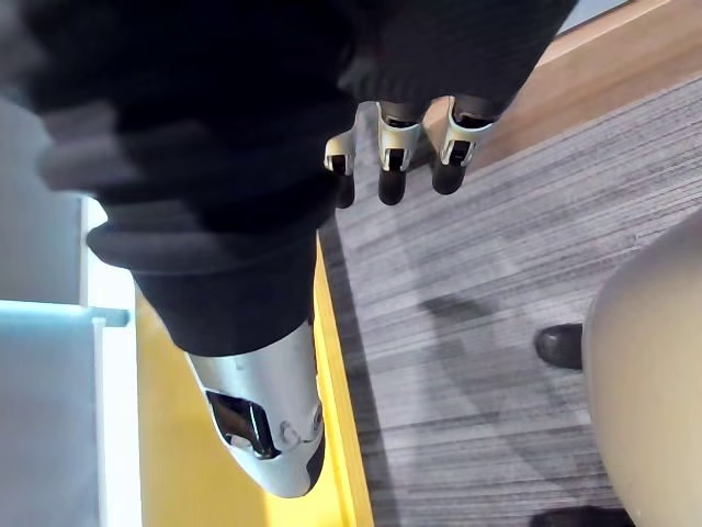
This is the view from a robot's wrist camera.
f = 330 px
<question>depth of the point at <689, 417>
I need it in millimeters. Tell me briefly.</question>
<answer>Along the camera's viewing axis, the point at <689, 417> is 102 mm out.</answer>
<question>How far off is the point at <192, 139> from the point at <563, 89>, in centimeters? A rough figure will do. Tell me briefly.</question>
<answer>The point at <192, 139> lies at a distance from the point at <563, 89> of about 64 cm.</answer>
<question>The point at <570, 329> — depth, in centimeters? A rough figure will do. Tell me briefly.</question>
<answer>The depth of the point at <570, 329> is 51 cm.</answer>
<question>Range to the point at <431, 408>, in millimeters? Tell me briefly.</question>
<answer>The point at <431, 408> has a depth from the camera of 602 mm.</answer>
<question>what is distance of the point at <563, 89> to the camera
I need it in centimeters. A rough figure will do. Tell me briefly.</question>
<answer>The camera sees the point at <563, 89> at a depth of 51 cm.</answer>
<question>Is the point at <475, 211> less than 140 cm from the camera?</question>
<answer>Yes</answer>
